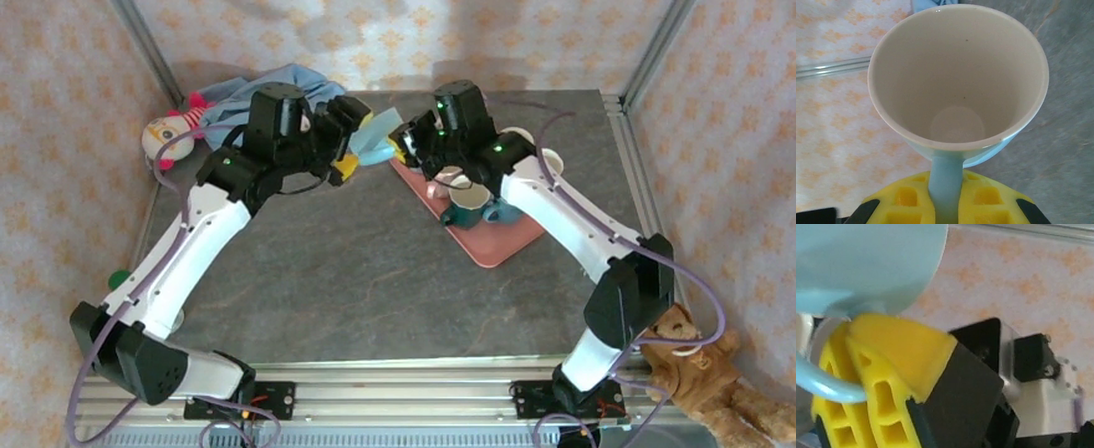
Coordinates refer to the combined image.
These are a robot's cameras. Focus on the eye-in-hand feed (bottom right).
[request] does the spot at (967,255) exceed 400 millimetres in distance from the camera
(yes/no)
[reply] yes
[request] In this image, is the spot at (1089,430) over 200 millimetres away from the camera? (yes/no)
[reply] no
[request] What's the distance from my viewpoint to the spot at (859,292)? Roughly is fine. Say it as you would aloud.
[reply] one hundred fifty-seven millimetres
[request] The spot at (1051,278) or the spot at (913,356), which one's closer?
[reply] the spot at (913,356)
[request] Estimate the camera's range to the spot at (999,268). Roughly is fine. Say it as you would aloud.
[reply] eight hundred fifty-two millimetres
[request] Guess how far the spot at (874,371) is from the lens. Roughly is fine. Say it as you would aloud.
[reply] one hundred forty-eight millimetres
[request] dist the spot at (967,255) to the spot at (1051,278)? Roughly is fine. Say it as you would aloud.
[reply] one hundred seventy-one millimetres
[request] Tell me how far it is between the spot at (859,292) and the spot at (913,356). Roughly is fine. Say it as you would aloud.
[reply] thirty-two millimetres
